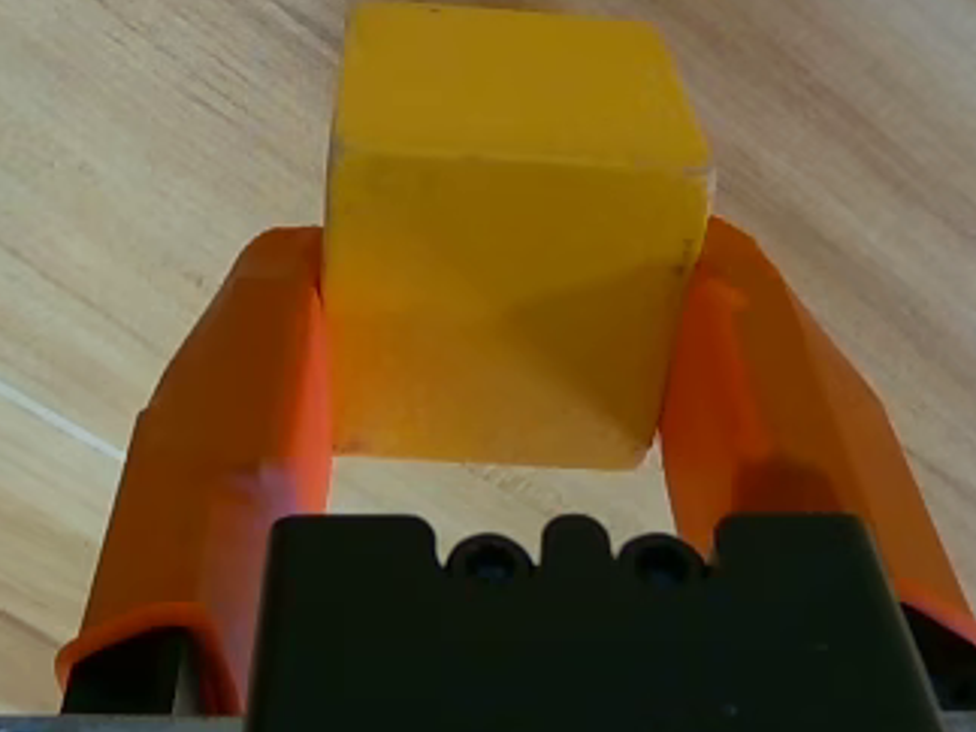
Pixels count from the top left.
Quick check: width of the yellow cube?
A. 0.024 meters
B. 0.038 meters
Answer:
B
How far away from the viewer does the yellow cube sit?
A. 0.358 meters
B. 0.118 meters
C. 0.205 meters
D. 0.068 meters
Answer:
B
